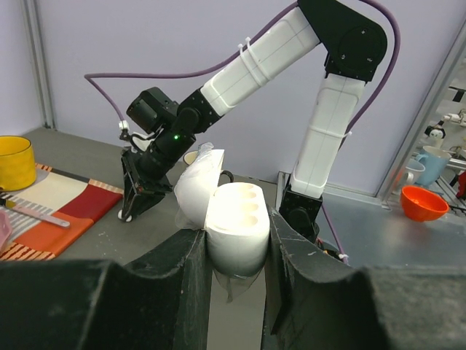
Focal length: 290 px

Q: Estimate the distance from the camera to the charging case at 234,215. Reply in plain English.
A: The charging case at 234,215 has a depth from the camera of 0.107 metres.
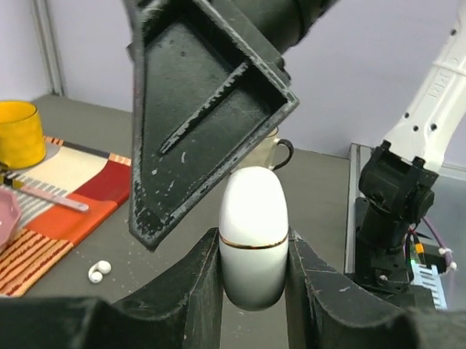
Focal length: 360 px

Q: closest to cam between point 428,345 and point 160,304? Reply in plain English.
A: Between point 428,345 and point 160,304, the one more in the foreground is point 428,345.
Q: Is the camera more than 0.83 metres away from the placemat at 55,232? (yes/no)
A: No.
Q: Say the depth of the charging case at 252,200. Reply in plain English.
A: The estimated depth of the charging case at 252,200 from the camera is 0.113 metres.
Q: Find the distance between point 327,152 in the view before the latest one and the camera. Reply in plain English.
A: From the lens, point 327,152 in the view before the latest one is about 0.430 metres away.
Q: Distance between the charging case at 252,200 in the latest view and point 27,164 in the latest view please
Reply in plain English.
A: distance from the charging case at 252,200 in the latest view to point 27,164 in the latest view is roughly 0.591 metres
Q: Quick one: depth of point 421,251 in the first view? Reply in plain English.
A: In camera coordinates, point 421,251 in the first view has a depth of 0.634 metres.
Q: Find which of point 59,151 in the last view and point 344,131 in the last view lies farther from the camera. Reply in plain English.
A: Comparing point 59,151 in the last view with point 344,131 in the last view, the object at greater depth is point 344,131 in the last view.
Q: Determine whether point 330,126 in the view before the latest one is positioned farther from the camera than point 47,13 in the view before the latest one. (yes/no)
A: No.
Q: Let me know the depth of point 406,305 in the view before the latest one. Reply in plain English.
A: Relative to the camera, point 406,305 in the view before the latest one sits at a depth of 0.030 metres.
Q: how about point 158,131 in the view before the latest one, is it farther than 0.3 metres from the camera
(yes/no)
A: Yes.
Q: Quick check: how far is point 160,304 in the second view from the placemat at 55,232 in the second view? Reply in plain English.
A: The real-world distance between point 160,304 in the second view and the placemat at 55,232 in the second view is approximately 0.466 metres.
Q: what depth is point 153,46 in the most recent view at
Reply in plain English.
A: From the lens, point 153,46 in the most recent view is about 0.138 metres away.
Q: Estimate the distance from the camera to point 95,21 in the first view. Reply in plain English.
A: Point 95,21 in the first view lies at roughly 0.725 metres from the camera.
